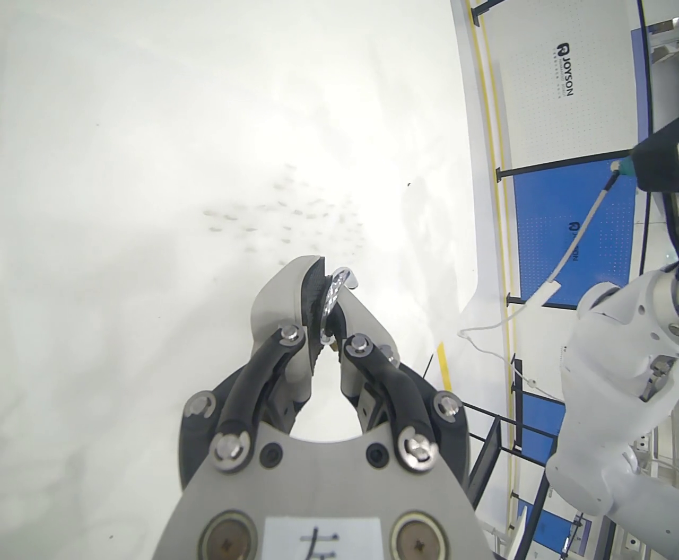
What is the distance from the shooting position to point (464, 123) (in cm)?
40.6

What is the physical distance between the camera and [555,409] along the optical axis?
3.18 m

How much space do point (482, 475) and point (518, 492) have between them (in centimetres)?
427.0

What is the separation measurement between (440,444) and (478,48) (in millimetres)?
3089

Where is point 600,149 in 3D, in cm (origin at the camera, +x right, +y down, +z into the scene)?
(219.4, -106.0, 185.8)

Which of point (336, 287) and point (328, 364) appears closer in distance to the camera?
point (336, 287)

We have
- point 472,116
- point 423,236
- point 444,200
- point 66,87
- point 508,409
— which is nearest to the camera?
point 66,87

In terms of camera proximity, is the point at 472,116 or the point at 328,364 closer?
the point at 328,364

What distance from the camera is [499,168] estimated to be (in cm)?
246.6

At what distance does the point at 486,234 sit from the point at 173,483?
9.333 feet

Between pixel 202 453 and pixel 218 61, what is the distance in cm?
20.5

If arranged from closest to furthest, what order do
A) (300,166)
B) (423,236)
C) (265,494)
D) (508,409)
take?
(265,494) < (300,166) < (423,236) < (508,409)

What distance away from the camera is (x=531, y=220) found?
2.44m

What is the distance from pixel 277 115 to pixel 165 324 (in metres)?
0.16

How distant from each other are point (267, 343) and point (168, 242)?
0.320ft

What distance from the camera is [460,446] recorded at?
2.59 inches

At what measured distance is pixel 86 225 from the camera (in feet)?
0.39

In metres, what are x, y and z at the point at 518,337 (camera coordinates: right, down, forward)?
(2.496, 0.760, 3.285)

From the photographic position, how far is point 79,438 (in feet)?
0.40

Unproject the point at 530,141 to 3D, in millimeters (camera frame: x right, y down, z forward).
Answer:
(1819, -1257, 2186)

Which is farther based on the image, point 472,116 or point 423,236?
point 472,116

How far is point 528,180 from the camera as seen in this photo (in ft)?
7.65

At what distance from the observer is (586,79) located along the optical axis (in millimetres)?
1709
